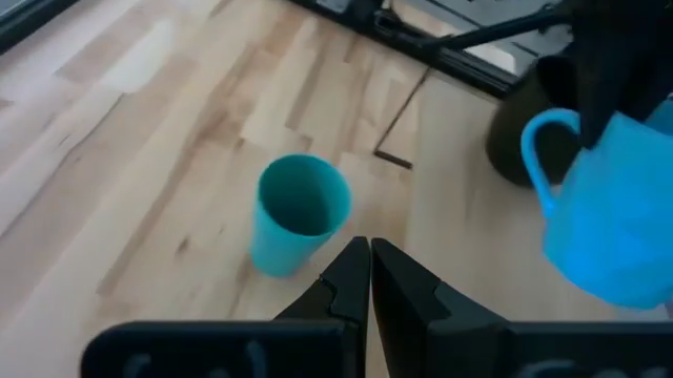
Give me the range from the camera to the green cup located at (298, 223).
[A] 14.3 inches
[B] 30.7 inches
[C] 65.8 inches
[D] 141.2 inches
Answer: [A]
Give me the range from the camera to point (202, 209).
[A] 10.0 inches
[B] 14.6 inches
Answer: [B]
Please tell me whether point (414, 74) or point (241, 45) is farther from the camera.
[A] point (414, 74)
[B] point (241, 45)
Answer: [A]
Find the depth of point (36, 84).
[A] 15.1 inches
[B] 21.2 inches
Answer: [A]
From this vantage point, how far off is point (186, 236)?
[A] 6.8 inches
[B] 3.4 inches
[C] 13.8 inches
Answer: [C]
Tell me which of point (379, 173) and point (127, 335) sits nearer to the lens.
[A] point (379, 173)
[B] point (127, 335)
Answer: [B]
